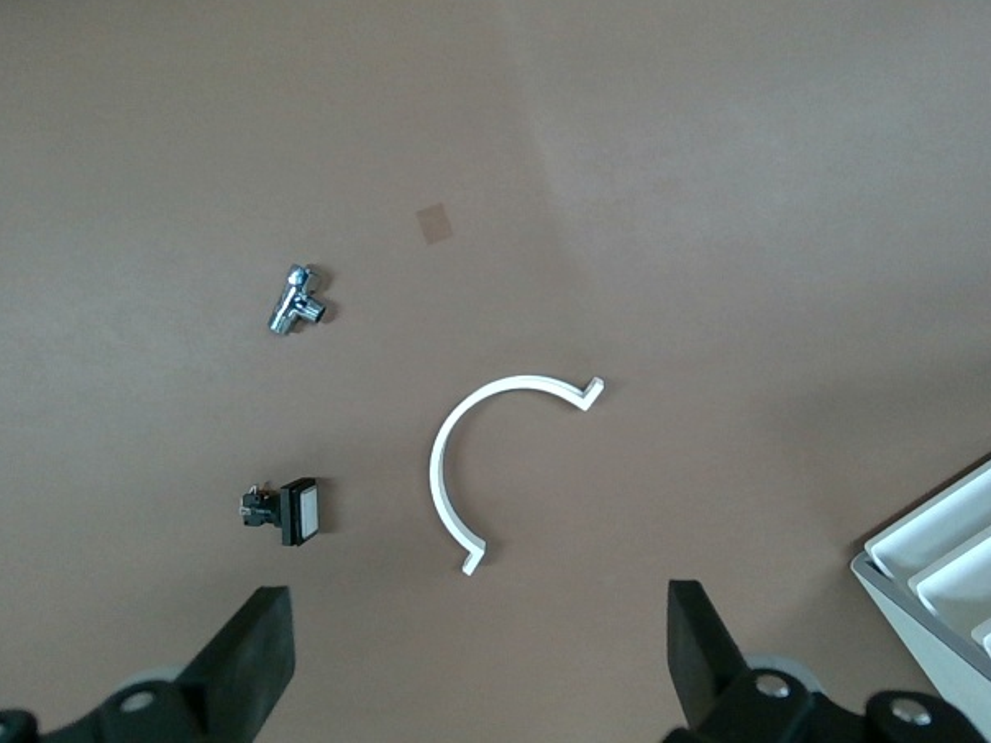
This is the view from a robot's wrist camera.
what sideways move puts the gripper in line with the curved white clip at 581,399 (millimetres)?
Right by 57 millimetres.
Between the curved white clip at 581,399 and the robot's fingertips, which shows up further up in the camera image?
The curved white clip at 581,399.
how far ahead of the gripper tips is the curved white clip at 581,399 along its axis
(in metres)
Approximately 0.362 metres.
